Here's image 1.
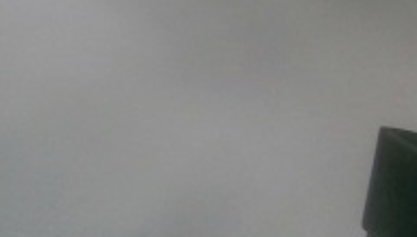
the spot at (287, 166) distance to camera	7.4 inches
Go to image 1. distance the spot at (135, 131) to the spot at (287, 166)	2.3 inches
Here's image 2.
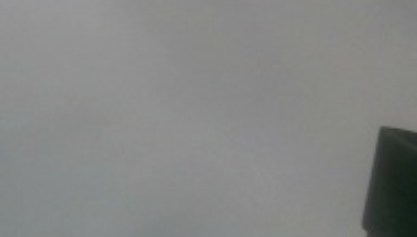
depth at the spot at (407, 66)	11.6 inches
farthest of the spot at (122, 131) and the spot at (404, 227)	the spot at (122, 131)
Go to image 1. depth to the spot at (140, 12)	9.2 inches
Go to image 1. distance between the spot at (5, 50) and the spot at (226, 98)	3.9 inches
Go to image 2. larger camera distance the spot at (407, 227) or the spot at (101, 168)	the spot at (101, 168)
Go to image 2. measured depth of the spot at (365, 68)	11.1 inches
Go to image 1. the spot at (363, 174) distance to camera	7.6 inches
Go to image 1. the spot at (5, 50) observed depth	7.6 inches
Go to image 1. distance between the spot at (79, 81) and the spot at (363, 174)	4.6 inches
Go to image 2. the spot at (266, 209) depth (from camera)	7.5 inches
